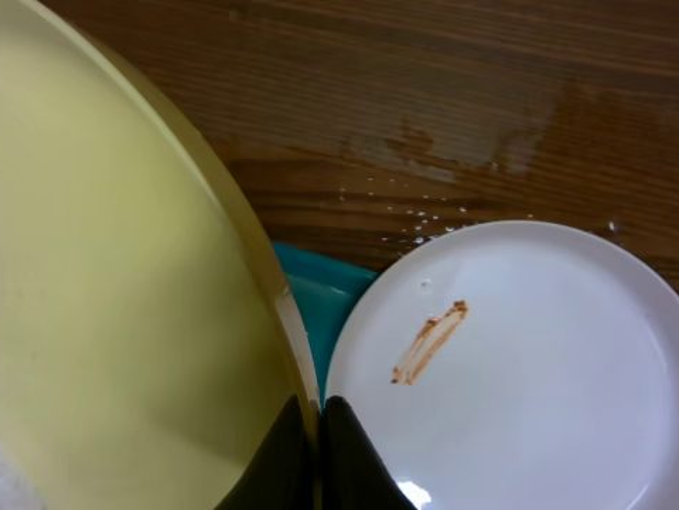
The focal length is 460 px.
Could you estimate how far the surface at x=177, y=99 is from the camera in centimeters? Tell me briefly.
Answer: 28.0 centimetres or so.
What distance separates the surface at x=555, y=194 from the camera in centimeters? Tell me briefly.
Answer: Close to 27.2 centimetres.
The surface at x=7, y=332 and the surface at x=262, y=92: which of them is farther from the lens? Tell me briefly.
Answer: That's the surface at x=262, y=92.
If you measured from the camera, how much farther would the surface at x=519, y=346 be than the surface at x=120, y=204 in centimeters? Tell me briefly.
Answer: Depth difference is 14.6 centimetres.
Give an estimate of the distance between the surface at x=120, y=204 and the surface at x=519, y=346. Answer in centimeters. Tell me briefly.
Answer: It comes to 21.5 centimetres.
is the surface at x=116, y=92 further away than 5 centimetres from cam
Yes or no?
Answer: Yes
